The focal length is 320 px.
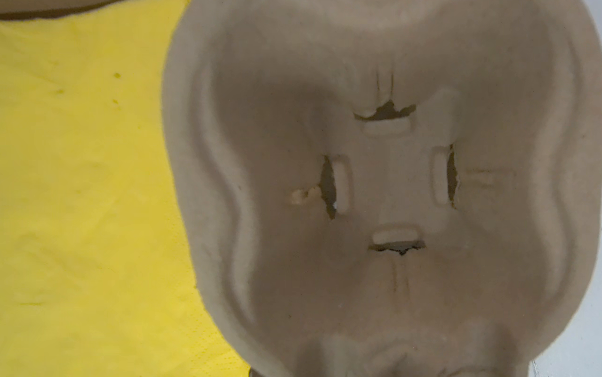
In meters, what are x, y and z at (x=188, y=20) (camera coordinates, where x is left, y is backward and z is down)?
(0.022, -0.081, -0.033)

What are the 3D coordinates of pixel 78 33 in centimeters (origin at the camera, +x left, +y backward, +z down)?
(8.3, -16.2, -5.5)

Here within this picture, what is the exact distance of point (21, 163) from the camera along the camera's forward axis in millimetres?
167

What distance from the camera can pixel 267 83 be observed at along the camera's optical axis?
0.095 meters

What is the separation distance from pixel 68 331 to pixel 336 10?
0.162m

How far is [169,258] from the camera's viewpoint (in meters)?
0.151

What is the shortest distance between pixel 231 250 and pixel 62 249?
0.111 metres

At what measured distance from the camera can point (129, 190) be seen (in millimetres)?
158

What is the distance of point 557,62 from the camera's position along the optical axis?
6.3 centimetres

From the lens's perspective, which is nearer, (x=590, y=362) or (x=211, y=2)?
(x=211, y=2)

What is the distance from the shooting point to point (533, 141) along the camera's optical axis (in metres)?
0.069

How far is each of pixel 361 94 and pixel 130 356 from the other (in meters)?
0.140

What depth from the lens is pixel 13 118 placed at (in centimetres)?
16.7

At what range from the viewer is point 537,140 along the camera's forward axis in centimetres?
6.8

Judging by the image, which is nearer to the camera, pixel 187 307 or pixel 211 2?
pixel 211 2

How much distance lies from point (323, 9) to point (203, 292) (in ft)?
0.229

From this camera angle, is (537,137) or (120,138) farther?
(120,138)

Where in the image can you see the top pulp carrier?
(393, 168)
